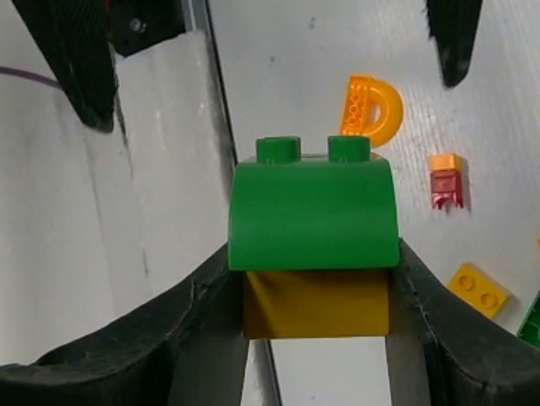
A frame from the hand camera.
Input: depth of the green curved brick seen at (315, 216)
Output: The green curved brick seen at (315, 216) sits about 11.0 centimeters away.
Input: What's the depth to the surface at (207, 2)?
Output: It's 47.9 centimeters away.
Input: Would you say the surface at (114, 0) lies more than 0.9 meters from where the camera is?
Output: no
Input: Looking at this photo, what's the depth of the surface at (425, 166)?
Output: 36.7 centimeters from the camera.
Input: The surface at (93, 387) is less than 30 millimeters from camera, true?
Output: no
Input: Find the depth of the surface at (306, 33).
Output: It's about 42.1 centimeters away.
